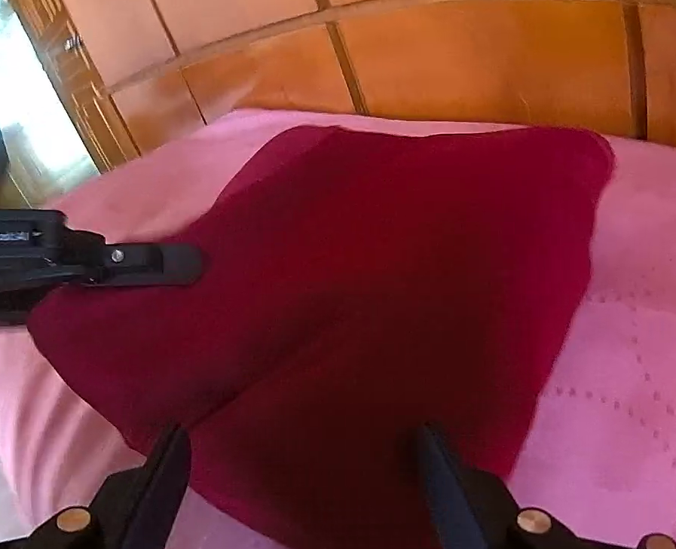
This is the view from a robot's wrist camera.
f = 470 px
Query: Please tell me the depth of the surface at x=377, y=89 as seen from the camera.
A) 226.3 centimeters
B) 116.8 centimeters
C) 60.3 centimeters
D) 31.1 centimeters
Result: C) 60.3 centimeters
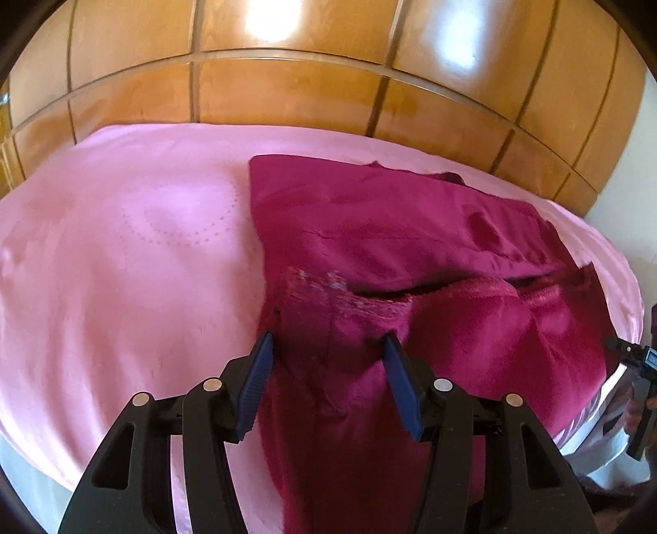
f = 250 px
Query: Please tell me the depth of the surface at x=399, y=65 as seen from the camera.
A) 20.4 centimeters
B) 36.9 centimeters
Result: B) 36.9 centimeters
